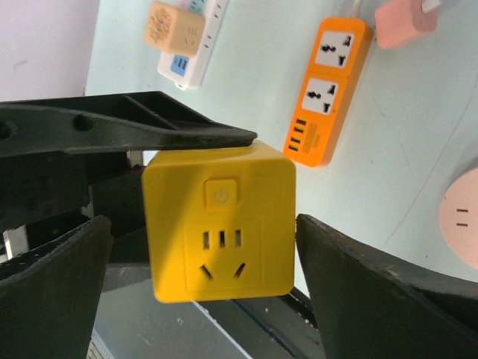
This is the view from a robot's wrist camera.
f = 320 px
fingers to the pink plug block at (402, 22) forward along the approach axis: 210 mm
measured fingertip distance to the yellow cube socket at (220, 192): 35 mm
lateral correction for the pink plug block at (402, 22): Right
